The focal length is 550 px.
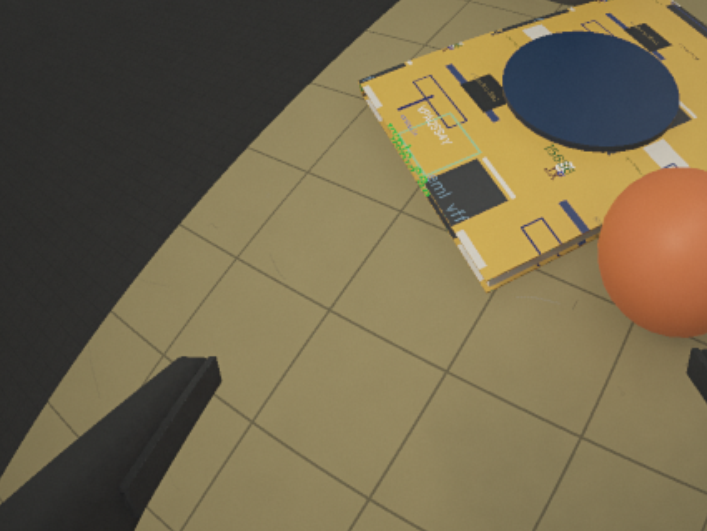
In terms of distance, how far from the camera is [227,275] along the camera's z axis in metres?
0.235

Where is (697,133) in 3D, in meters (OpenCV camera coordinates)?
(0.153, -0.061, 0.207)

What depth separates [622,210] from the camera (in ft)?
0.509

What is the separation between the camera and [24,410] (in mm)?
1260

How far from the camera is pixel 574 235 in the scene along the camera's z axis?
0.195 m

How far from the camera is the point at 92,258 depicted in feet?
4.811

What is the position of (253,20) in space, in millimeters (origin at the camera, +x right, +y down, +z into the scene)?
(-407, -914, 1931)

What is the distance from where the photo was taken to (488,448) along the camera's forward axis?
0.566ft

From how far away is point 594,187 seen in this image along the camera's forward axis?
20.5cm

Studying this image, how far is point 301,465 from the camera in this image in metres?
0.185
